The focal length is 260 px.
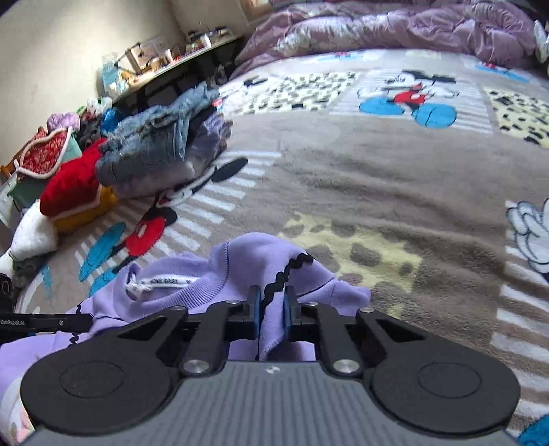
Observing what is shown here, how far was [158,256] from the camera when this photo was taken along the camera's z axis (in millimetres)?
303

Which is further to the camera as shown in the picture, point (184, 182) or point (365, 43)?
point (365, 43)

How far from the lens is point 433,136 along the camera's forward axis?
11.55 inches

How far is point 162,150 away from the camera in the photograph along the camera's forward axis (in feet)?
1.13

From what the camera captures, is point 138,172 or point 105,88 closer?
point 138,172

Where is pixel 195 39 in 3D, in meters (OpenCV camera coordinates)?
(-0.609, -1.535, 1.543)

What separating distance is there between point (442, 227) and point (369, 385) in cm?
20.8

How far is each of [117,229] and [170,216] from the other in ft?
0.43

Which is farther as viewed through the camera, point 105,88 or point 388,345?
point 105,88

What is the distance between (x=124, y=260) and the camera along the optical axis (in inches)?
12.77

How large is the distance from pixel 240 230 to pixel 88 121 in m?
1.41

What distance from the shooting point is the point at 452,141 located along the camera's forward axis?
0.28m

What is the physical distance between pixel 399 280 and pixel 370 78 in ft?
1.86

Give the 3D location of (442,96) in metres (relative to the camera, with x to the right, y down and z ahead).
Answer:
(0.341, -0.271, 0.371)

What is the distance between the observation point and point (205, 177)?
400 mm

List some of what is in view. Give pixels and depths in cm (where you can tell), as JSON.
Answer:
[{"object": "purple duvet", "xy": [395, 30], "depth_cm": 70.4}, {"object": "blanket", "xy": [377, 164], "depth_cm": 28.5}, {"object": "cluttered desk", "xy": [164, 65]}]

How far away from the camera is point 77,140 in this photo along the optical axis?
3.393 feet

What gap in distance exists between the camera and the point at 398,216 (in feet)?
0.74
